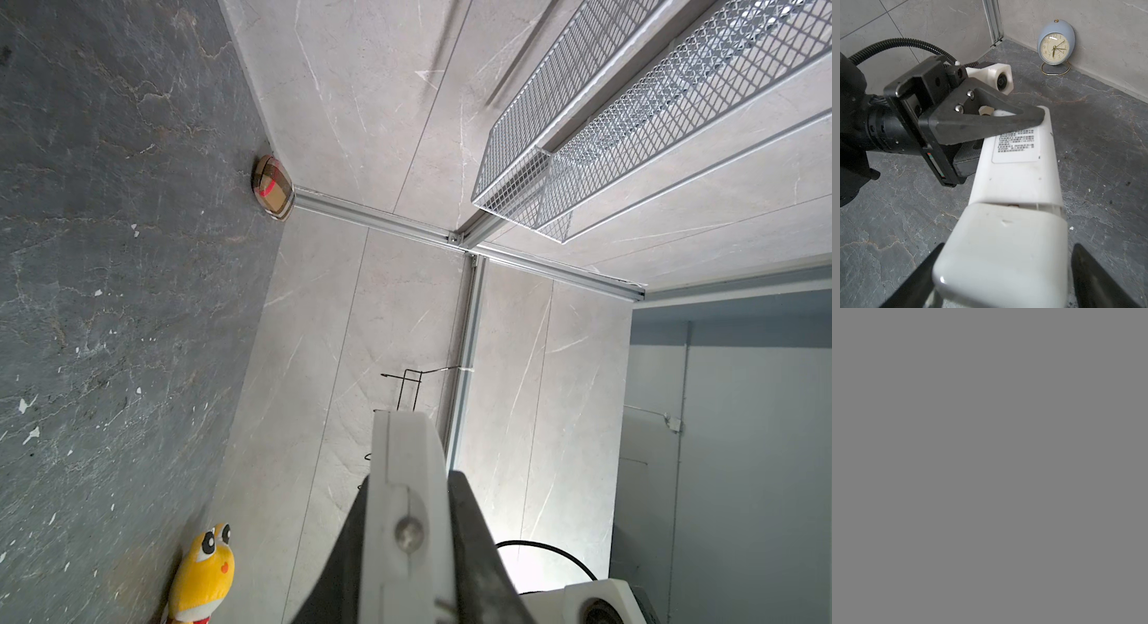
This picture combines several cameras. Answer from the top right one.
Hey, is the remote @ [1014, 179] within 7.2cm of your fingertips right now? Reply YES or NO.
YES
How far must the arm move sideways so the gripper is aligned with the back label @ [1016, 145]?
0.5cm to the right
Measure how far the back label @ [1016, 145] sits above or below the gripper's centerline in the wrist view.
3.4cm up
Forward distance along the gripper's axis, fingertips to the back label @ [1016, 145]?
5.0cm
